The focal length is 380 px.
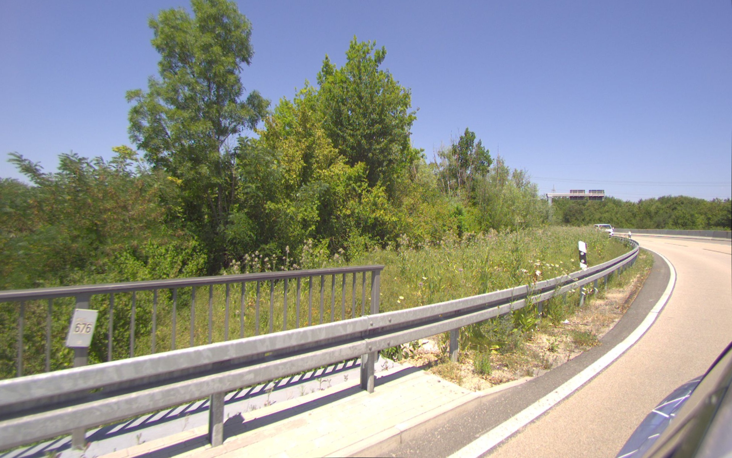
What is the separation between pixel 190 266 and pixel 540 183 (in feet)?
101

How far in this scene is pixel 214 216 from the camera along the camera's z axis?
11.1 m

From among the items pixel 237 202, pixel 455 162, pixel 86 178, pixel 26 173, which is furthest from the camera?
pixel 455 162

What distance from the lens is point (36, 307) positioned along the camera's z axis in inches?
200

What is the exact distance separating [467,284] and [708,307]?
4.67 m

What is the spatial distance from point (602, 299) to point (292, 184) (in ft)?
31.9

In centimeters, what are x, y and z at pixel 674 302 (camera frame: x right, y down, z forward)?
(677, 161, 819)

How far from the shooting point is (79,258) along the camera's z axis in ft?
27.5

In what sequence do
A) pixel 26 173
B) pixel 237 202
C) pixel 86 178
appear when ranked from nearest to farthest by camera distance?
pixel 26 173, pixel 86 178, pixel 237 202

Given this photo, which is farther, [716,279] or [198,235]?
[716,279]

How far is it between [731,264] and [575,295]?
13.8 metres

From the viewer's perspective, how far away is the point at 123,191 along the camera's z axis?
9450 mm

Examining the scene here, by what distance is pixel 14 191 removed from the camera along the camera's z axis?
7563 millimetres

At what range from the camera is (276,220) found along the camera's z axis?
10.9m

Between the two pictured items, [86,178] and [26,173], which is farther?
[86,178]

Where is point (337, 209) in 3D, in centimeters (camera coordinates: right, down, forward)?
(-100, -63, 1637)

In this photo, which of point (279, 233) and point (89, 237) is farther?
point (279, 233)

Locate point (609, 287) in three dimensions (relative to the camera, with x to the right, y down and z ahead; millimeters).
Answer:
(6514, 1583, 9931)

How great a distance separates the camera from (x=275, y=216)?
1182cm

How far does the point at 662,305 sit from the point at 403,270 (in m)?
5.41

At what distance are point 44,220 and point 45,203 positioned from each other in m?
0.88

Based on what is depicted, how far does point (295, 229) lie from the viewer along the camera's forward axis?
11524 mm

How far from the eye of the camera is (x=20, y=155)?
796 centimetres
